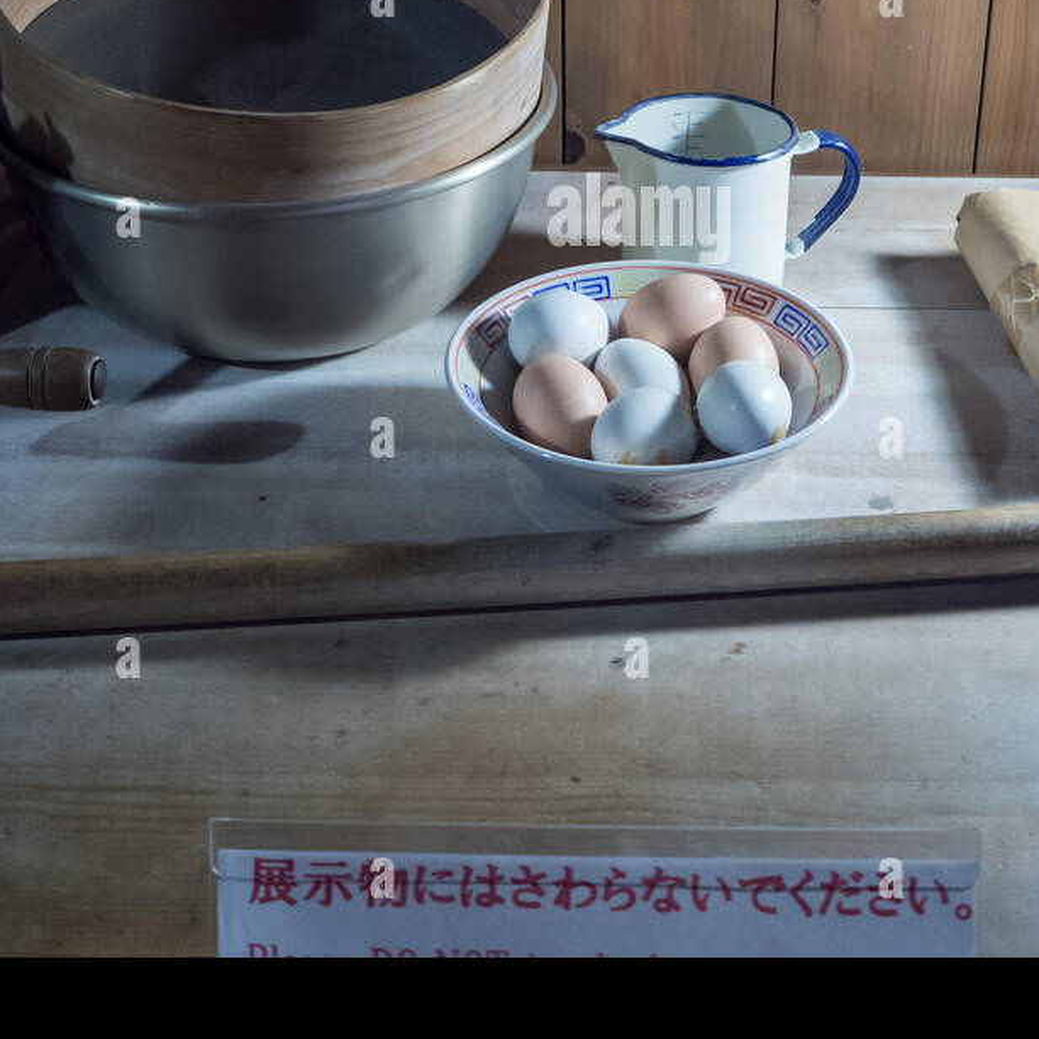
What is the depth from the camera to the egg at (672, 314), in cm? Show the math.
Opposite edges: (704, 273), (643, 340)
True size across the line of sight ≈ 5.2 cm
Size in the image = √((704 − 643)² + (340 − 273)²) = 91 px
Focal length ≈ 1610 px
Distance = focal length × true size ÷ size in the image = 1610 × 5.2 ÷ 91 = 92.0 cm
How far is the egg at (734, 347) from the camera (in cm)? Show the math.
Opposite edges: (686, 363), (772, 339)
True size across the line of sight ≈ 4.9 cm
Size in the image = √((772 − 686)² + (363 − 339)²) = 89 px
Distance = focal length × true size ÷ size in the image = 1610 × 4.9 ÷ 89 = 88.6 cm
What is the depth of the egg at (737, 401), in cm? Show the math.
Opposite edges: (695, 407), (792, 407)
True size across the line of sight ≈ 5.0 cm
Size in the image = 792 − 695 = 97 px
Distance = focal length × true size ÷ size in the image = 1610 × 5.0 ÷ 97 = 83.0 cm
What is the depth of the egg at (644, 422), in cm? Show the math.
Opposite edges: (590, 436), (698, 436)
True size across the line of sight ≈ 5.5 cm
Size in the image = 698 − 590 = 108 px
Distance = focal length × true size ÷ size in the image = 1610 × 5.5 ÷ 108 = 82.0 cm
